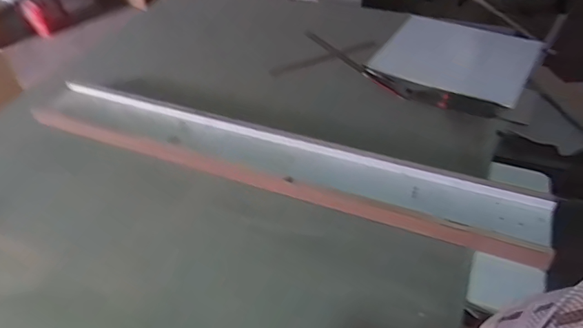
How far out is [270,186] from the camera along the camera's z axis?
965mm

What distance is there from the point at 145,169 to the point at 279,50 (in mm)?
656

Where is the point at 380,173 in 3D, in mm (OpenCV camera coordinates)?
(193, 20, 968)

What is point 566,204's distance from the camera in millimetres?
2007

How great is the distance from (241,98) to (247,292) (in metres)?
0.665

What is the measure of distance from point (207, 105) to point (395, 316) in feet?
2.691

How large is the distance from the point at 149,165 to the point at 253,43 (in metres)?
0.658

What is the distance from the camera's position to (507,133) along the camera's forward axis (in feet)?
6.708

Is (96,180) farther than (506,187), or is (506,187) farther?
(96,180)

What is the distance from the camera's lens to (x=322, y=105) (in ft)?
3.997

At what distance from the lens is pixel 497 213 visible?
87.8cm

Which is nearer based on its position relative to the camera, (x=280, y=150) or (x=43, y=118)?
(x=280, y=150)

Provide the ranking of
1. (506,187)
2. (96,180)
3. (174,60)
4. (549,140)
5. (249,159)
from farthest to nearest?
(549,140) → (174,60) → (96,180) → (249,159) → (506,187)

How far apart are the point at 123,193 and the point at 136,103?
23.3cm

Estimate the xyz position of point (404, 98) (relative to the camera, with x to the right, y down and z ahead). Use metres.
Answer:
(0.294, -0.170, 1.169)

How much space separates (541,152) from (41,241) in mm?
1989

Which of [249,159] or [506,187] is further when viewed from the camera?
[249,159]

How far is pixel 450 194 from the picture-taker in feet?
2.926

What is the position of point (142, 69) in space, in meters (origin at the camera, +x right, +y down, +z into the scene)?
(-0.579, -0.367, 1.747)

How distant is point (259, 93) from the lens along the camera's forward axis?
125.1 cm

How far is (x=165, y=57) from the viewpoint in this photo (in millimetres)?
1650

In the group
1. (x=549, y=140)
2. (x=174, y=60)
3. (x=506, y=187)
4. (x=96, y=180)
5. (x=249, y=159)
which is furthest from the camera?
(x=549, y=140)

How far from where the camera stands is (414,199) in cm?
89.5
